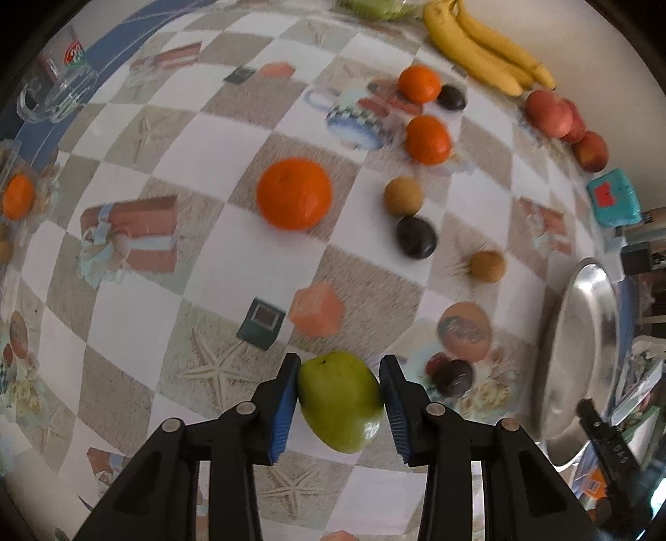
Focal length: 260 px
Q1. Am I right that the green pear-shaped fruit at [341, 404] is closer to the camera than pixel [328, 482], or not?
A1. yes

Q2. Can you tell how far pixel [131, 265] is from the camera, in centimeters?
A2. 12.0 centimeters

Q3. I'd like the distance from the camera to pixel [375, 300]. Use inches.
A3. 5.9 inches

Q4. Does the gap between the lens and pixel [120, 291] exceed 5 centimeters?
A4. yes

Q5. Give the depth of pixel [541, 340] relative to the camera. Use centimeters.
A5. 17.9 centimeters

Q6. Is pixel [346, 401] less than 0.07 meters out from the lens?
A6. no

